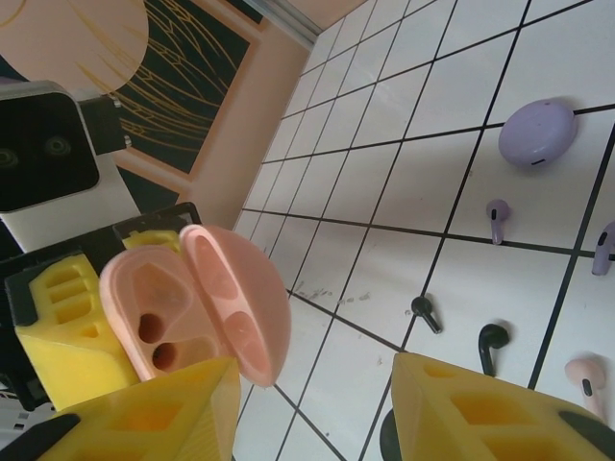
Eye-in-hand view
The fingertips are 180 mm off the tabletop.
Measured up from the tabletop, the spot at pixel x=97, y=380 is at 220 mm.
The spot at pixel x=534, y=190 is 0 mm above the tabletop.
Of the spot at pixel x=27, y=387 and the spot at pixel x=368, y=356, the spot at pixel x=368, y=356 is lower.
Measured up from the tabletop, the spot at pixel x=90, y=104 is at 257 mm.
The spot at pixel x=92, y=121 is 253 mm above the tabletop.
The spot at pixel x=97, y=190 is 240 mm above the tabletop.
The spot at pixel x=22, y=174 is 265 mm above the tabletop.
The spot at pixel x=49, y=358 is 233 mm above the tabletop.
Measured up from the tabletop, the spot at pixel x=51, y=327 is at 235 mm.
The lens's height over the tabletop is 239 mm.
